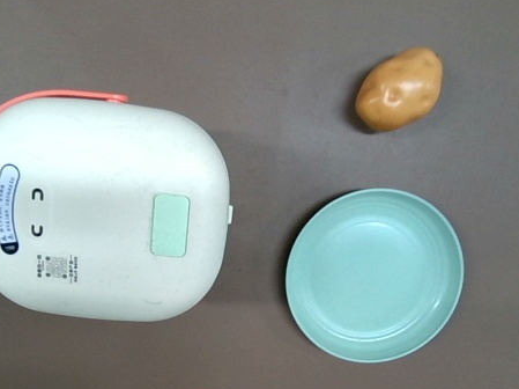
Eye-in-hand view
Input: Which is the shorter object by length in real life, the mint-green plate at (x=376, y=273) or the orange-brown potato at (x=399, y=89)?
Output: the orange-brown potato
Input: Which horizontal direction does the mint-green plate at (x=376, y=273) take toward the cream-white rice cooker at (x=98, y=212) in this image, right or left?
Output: left
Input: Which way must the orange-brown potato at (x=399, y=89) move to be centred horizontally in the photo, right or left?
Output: left
